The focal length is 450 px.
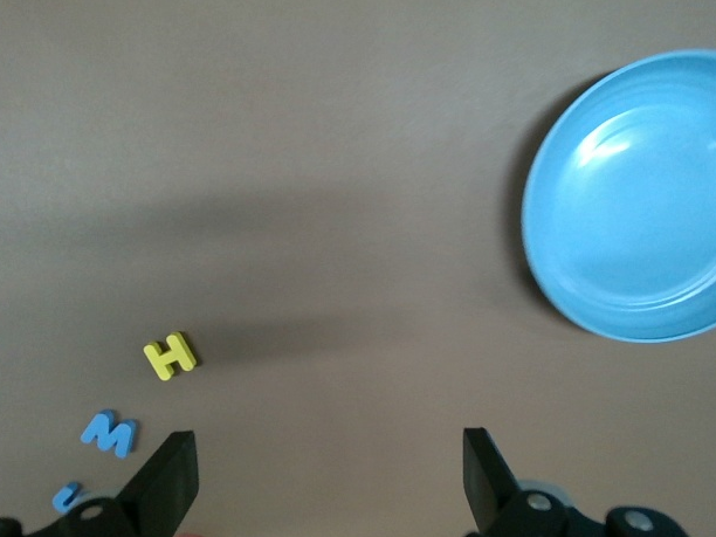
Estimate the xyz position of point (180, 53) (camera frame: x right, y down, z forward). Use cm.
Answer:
(-12.1, -14.7, 30.9)

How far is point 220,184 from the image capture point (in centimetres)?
32.9

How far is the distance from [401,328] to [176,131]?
0.219 m

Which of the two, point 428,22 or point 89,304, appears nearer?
point 428,22

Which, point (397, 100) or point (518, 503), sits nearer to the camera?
point (518, 503)

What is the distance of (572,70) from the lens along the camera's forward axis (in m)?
0.311

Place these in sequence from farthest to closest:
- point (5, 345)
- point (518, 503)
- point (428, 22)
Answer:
point (5, 345), point (428, 22), point (518, 503)

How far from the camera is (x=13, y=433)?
1.224 feet

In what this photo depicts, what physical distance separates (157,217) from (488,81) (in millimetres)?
256

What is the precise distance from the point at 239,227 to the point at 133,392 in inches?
6.44

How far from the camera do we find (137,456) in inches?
14.89

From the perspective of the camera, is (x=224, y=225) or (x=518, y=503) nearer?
(x=518, y=503)

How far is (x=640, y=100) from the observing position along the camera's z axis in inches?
12.09

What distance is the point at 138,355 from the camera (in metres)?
0.358

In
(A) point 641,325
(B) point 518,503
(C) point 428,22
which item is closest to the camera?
(B) point 518,503

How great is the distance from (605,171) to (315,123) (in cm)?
21.0

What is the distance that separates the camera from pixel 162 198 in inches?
13.02

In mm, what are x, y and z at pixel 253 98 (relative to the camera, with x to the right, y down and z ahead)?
(-73, -118, 316)

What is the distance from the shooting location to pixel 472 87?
1.030ft

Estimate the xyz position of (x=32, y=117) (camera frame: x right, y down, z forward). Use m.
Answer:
(-0.230, -0.106, 0.318)

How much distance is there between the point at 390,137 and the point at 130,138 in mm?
185

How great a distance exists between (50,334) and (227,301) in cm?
14.4

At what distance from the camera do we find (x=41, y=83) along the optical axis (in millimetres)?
313
